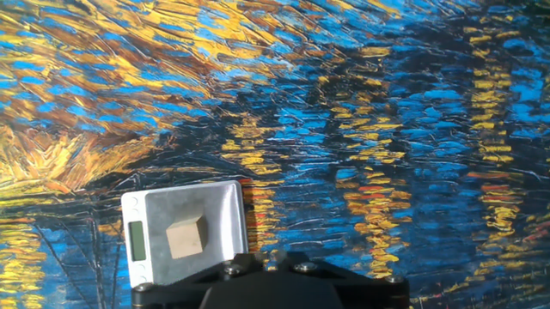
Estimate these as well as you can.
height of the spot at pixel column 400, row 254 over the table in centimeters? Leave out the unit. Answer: 0.0
